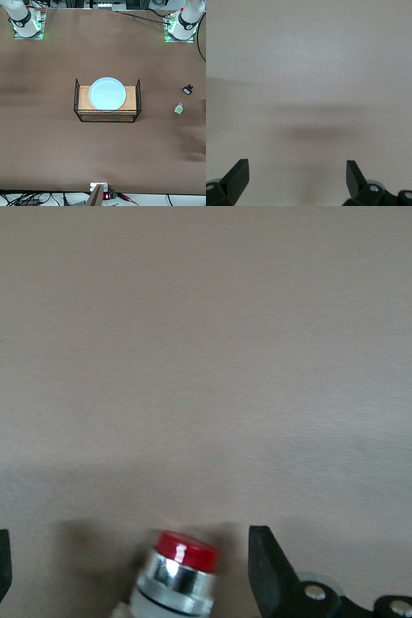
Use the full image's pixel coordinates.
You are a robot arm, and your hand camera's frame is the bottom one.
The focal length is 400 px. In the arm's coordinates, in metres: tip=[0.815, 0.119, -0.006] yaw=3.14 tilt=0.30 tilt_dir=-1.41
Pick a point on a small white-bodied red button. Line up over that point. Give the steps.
Small white-bodied red button: at (176, 581)
Going straight down, the gripper lands at: (132, 536)
Error right in the image ≈ 0.018 m
Error up in the image ≈ -0.013 m
Image right, in the arm's axes = (cos(yaw), sin(yaw)) = (cos(3.14), sin(3.14)) = (-1.000, 0.002)
Image up, in the arm's axes = (-sin(yaw), cos(yaw)) = (-0.002, -1.000)
Move = error right * image right + error up * image up = 0.018 * (-1.000, 0.002) + (-0.013) * (-0.002, -1.000) = (-0.018, 0.013) m
Goal = tip + move = (0.815, 0.119) + (-0.018, 0.013) = (0.797, 0.132) m
Distance to move = sqrt((-0.018)^2 + 0.013^2) = 0.022 m
Lined up already (within 0.02 m)? 0.022 >= 0.02, so no
